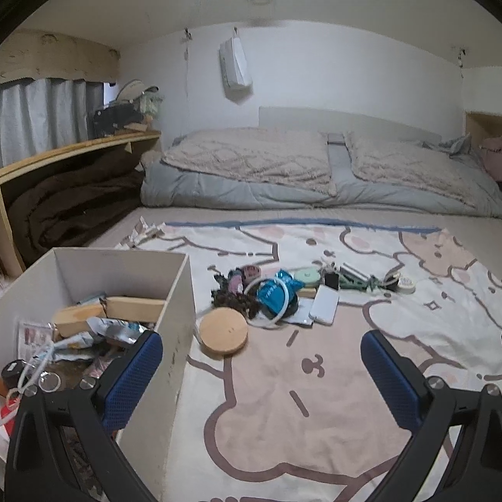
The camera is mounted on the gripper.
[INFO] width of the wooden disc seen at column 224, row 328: 6.5 centimeters
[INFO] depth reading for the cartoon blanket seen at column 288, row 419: 21.1 centimeters
